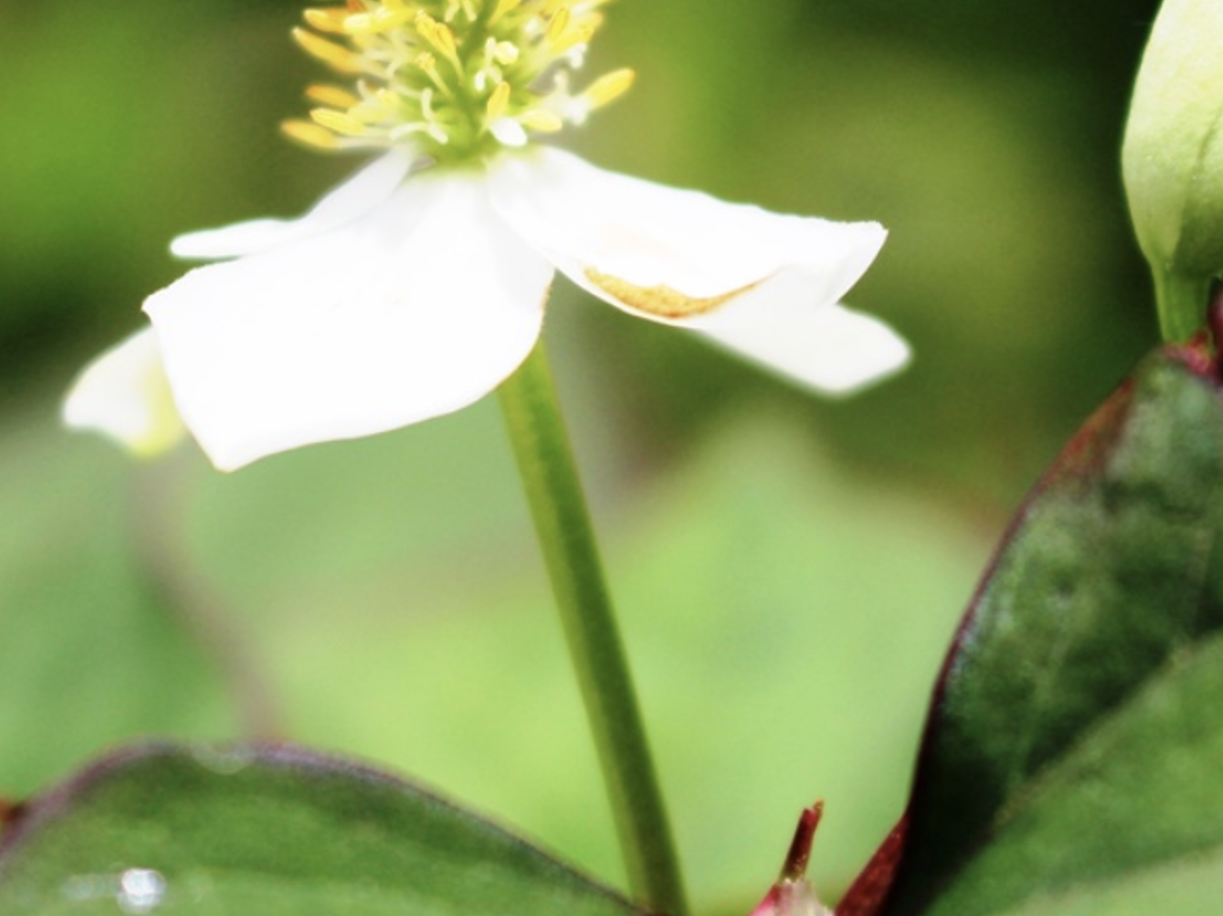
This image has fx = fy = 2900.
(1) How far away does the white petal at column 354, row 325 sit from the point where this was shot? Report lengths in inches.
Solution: 3.8 in
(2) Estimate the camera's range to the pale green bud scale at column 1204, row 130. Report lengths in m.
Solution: 0.086 m
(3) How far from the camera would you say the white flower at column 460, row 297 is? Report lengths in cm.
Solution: 9.8 cm
